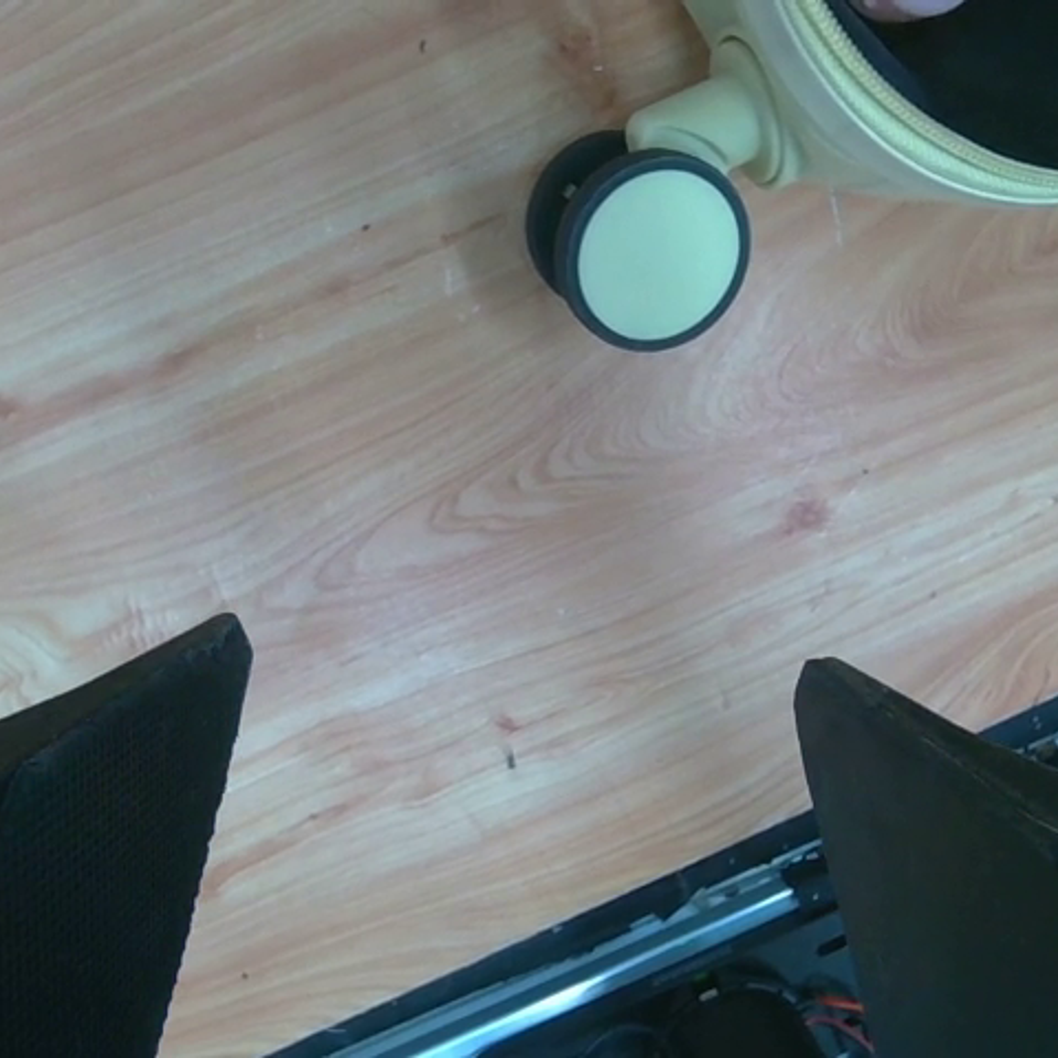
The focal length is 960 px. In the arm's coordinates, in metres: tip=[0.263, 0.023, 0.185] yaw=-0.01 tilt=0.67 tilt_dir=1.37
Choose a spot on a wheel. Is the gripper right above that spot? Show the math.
Wheel: pixel (640, 241)
Spot straight below the gripper: (448, 482)
Error right in the picture ~ 0.048 m
Error up in the picture ~ 0.074 m
Picture right, in the arm's axes = (cos(yaw), sin(yaw)) = (cos(-0.01), sin(-0.01)) = (1.000, -0.010)
Picture up, in the arm's axes = (-sin(yaw), cos(yaw)) = (0.010, 1.000)
Move = error right * picture right + error up * picture up = 0.048 * (1.000, -0.010) + 0.074 * (0.010, 1.000) = (0.049, 0.074) m
New position = tip + move = (0.263, 0.023) + (0.049, 0.074) = (0.312, 0.097) m
Distance to move = sqrt(0.049**2 + 0.074**2) = 0.089 m
Lined up (within 0.02 m)? 0.089 >= 0.02, so no
